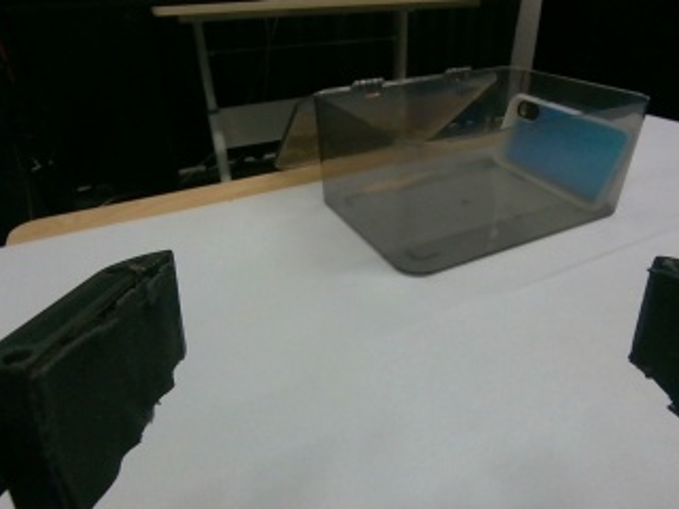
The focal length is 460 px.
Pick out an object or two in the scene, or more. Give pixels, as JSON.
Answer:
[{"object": "clear box", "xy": [478, 160]}]

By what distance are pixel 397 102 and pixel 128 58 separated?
1390 millimetres

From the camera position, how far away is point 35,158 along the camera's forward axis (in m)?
1.569

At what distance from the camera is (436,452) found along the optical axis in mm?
209

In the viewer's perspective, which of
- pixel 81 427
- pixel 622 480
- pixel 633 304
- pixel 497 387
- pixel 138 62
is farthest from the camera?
pixel 138 62

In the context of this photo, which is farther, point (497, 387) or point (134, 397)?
point (497, 387)

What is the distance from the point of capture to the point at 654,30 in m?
1.039

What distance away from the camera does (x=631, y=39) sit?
1.111 m

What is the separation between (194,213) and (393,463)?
1.006 feet

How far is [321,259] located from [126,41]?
1.483 metres

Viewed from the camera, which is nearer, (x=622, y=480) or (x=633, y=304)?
(x=622, y=480)

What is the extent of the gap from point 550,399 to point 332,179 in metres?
0.251

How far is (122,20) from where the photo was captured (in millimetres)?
1461

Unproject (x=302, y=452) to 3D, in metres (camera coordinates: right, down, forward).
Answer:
(-0.017, 0.092, 0.214)

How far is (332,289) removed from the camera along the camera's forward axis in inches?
12.58

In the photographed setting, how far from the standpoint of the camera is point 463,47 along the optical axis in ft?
7.154

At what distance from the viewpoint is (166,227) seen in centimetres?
40.8

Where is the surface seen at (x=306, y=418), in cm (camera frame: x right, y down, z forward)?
(-1.6, 8.2, 23.0)
